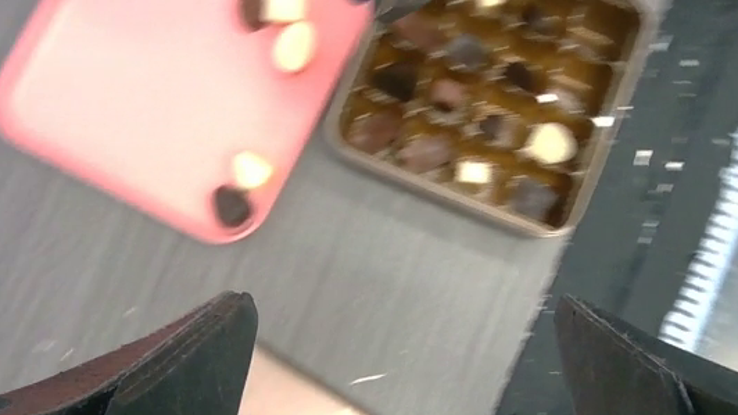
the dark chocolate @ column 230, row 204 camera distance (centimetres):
40.1
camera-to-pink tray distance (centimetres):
41.0
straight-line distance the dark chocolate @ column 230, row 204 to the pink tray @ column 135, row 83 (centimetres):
12.0
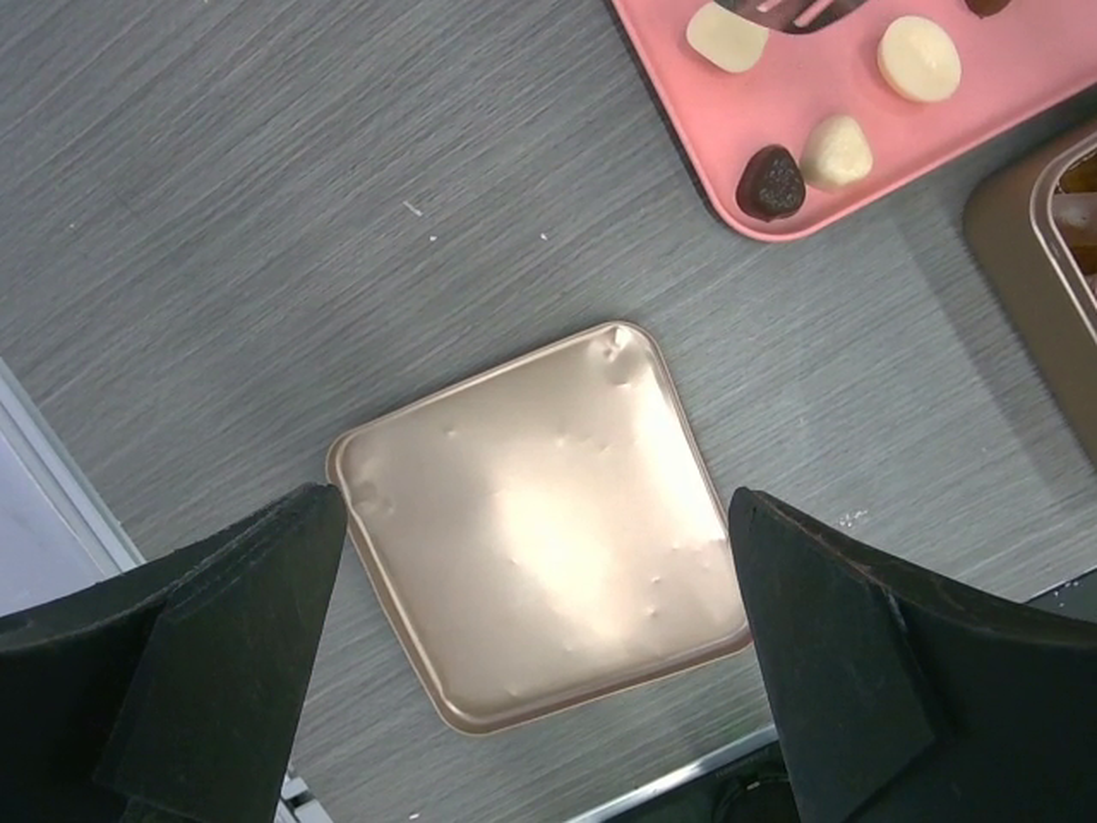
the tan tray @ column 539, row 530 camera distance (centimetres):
35.8
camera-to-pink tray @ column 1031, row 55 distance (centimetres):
29.5
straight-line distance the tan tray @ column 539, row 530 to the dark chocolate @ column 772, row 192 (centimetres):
20.1
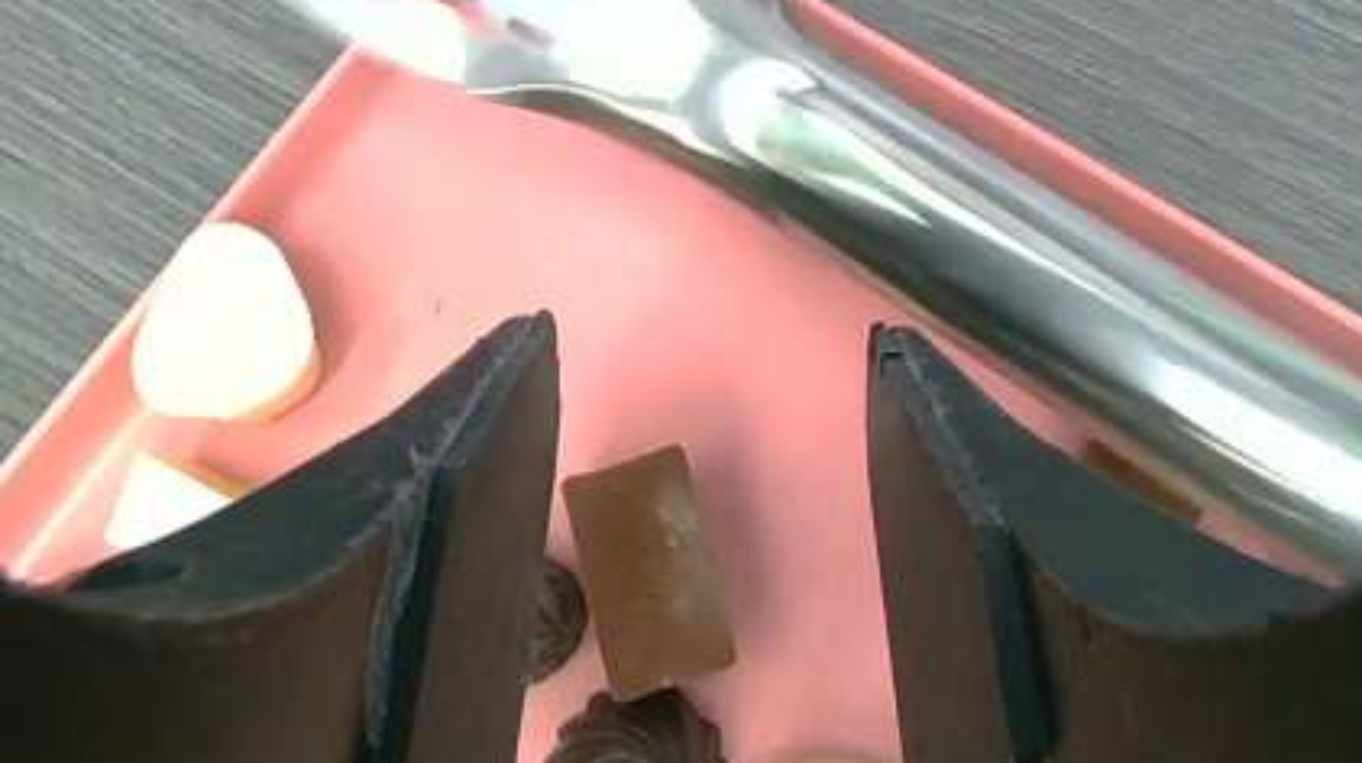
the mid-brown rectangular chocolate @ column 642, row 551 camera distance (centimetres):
20.2
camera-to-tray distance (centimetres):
23.7
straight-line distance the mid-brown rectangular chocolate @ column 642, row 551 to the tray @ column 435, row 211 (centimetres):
7.6
